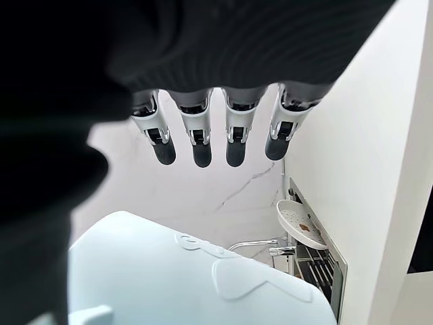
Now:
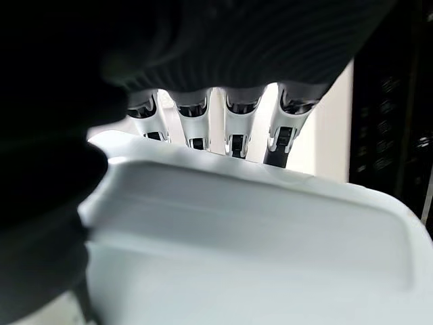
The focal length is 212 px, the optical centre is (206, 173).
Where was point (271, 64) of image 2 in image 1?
on the gripper
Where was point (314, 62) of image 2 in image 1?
on the gripper
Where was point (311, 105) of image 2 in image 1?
on the gripper
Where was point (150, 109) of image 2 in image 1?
on the gripper
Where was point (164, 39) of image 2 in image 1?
on the gripper
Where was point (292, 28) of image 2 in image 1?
on the gripper
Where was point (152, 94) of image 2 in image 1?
on the gripper
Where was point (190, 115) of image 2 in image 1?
on the gripper
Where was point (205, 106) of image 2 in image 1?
on the gripper
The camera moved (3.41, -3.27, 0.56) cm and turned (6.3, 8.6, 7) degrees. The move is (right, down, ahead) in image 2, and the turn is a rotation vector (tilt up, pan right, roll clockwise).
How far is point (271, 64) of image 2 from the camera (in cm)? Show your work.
Same point in image 1: it moves with the camera, so can't triangulate
Depth by eye ≈ 6.3 cm
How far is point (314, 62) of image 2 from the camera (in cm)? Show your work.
Same point in image 1: it moves with the camera, so can't triangulate
Depth by eye ≈ 6.4 cm
